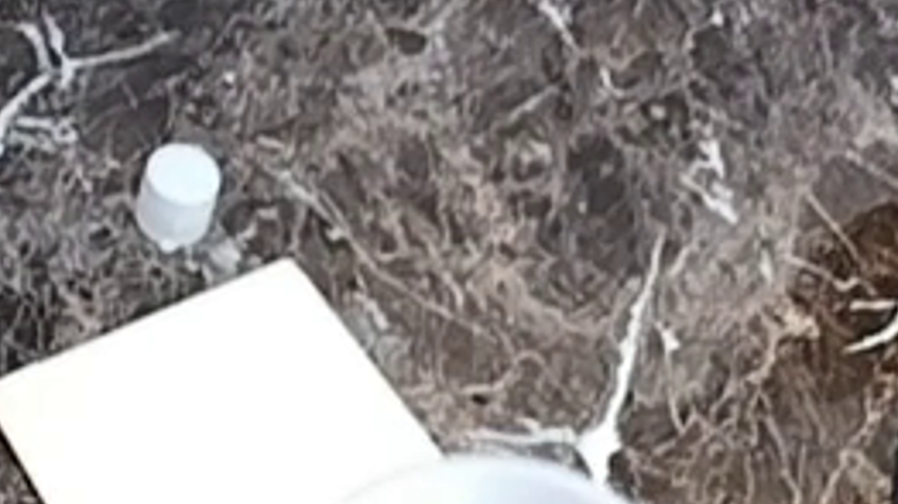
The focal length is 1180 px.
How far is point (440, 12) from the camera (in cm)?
47.9
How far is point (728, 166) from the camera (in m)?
0.48
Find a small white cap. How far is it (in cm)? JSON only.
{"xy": [176, 207], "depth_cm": 34.8}
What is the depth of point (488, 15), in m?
0.49
